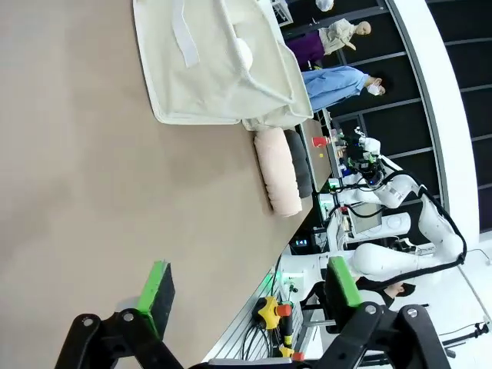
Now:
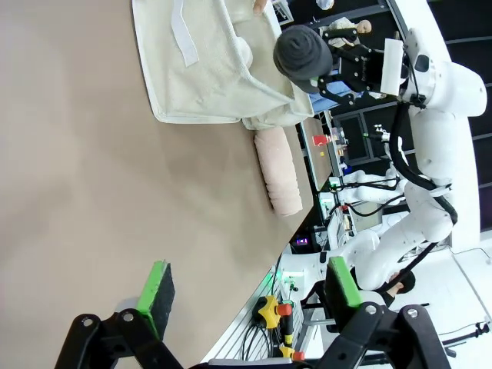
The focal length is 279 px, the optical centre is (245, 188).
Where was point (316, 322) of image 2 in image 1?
[315, 323]
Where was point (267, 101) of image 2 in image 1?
[267, 103]
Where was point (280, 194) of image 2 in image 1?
[280, 195]
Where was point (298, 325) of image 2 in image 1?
[298, 326]
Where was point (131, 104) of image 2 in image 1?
[131, 105]
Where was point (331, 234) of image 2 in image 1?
[331, 235]
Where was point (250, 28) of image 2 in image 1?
[250, 30]
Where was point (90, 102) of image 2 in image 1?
[91, 103]
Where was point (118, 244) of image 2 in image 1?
[118, 244]
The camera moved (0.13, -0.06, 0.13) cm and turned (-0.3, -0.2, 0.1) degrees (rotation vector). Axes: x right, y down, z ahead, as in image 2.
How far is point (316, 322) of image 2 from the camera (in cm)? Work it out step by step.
Match in image 1: (315, 323)
Lens distortion: too large to triangulate
Estimated depth ≈ 118.2 cm
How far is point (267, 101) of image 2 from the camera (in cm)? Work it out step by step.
Match in image 1: (267, 103)
Lens distortion: small
Without the rotation = (267, 103) rotated by (0.3, 0.2, -0.1) degrees = (268, 101)
Parallax in x = 268 - 267 = 1 px, too small to triangulate
Estimated depth ≈ 42.9 cm
